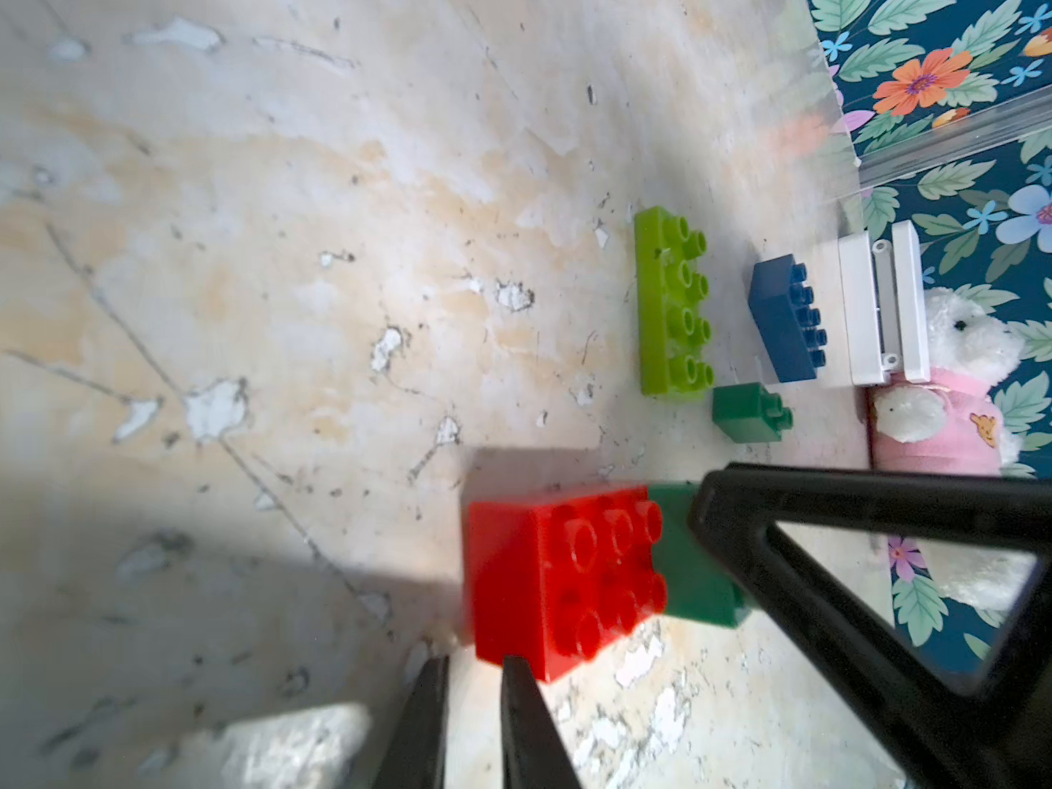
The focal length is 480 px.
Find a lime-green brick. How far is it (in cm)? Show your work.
Location: (673, 288)
Edge pixels: (670, 213), (678, 392)
Size in pixels = √((678 - 670)² + (392 - 213)²) = 179 px
Actual size ≈ 6.1 cm
Depth = focal length × actual size / size in pixels = 480 × 6.1 / 179 = 16.4 cm
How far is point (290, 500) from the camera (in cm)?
8.1
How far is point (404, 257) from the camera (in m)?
0.102
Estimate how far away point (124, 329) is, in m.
0.068
